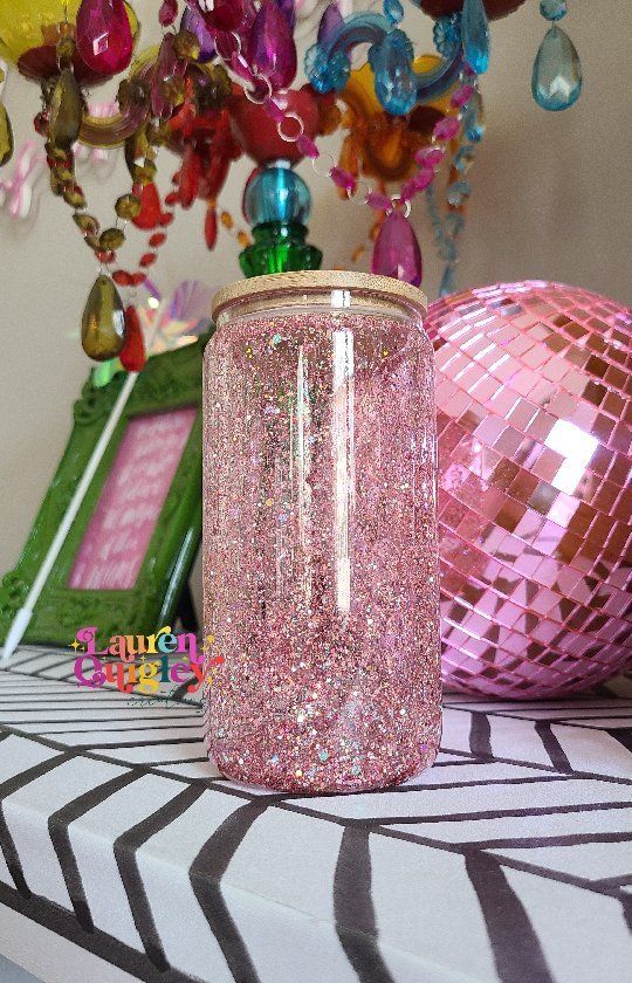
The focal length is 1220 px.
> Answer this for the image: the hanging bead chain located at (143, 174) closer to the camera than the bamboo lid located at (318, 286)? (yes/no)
no
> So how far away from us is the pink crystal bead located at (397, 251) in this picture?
approx. 53.4cm
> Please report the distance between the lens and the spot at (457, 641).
approx. 42.4cm
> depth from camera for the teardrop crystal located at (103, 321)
approx. 53.3cm
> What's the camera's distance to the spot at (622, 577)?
approx. 42.1cm
